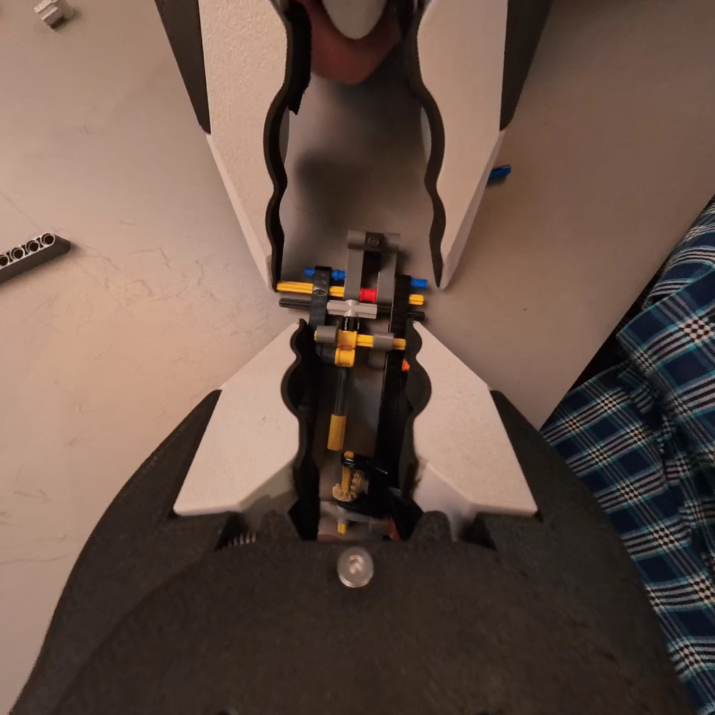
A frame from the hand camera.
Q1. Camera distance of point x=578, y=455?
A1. around 173 mm

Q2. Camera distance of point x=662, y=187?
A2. around 158 mm

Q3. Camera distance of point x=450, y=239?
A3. around 124 mm

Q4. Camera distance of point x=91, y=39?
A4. around 163 mm

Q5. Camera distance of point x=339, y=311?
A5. around 144 mm

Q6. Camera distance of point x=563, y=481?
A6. around 66 mm

